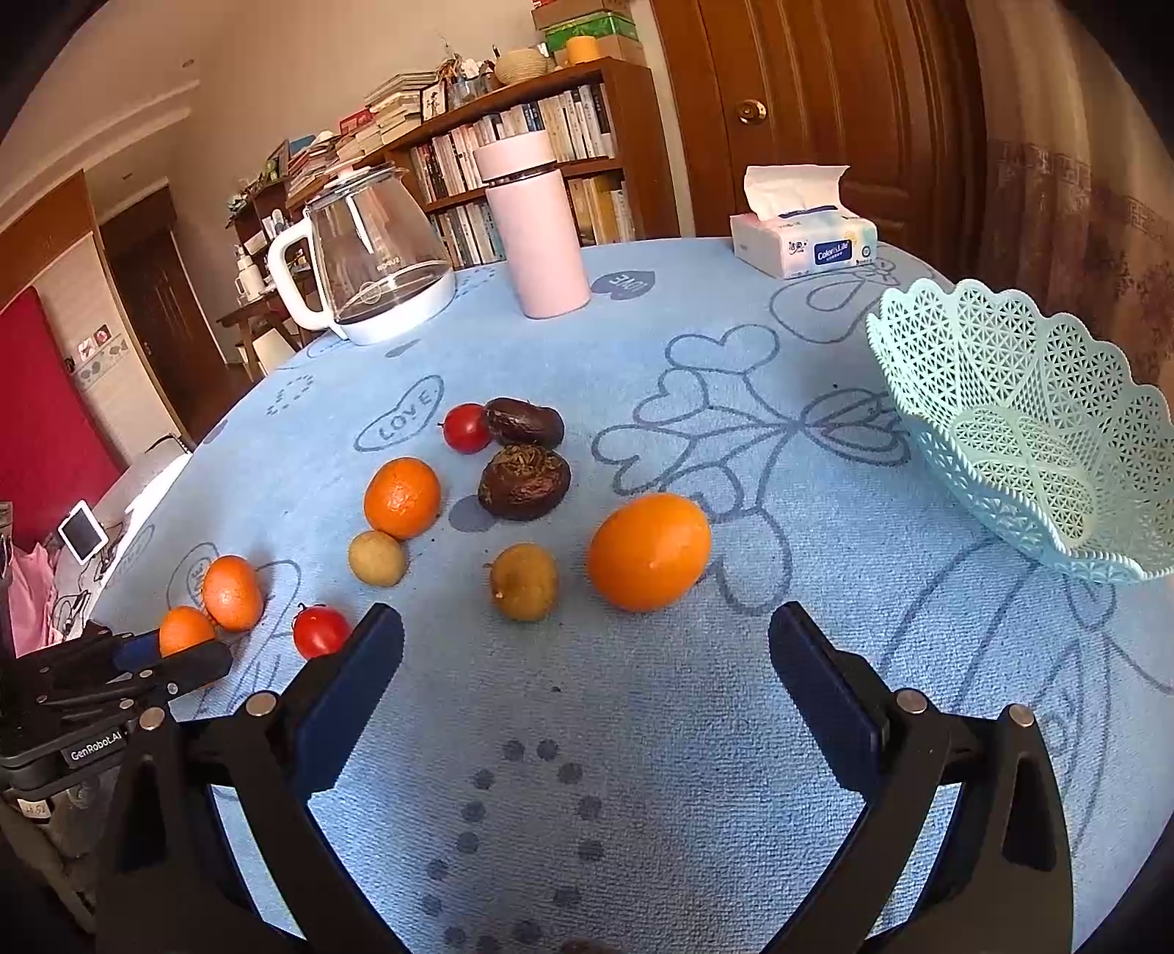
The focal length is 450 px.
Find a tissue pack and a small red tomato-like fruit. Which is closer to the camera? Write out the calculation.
Tissue pack: at (797, 230), depth: about 32.4 cm
Small red tomato-like fruit: at (467, 432), depth: about 24.1 cm
Comparison: 24.1 < 32.4
Answer: small red tomato-like fruit
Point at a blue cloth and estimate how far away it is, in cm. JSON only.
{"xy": [601, 773], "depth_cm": 11.7}
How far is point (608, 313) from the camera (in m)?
0.35
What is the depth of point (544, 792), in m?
0.12
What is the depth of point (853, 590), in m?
0.14
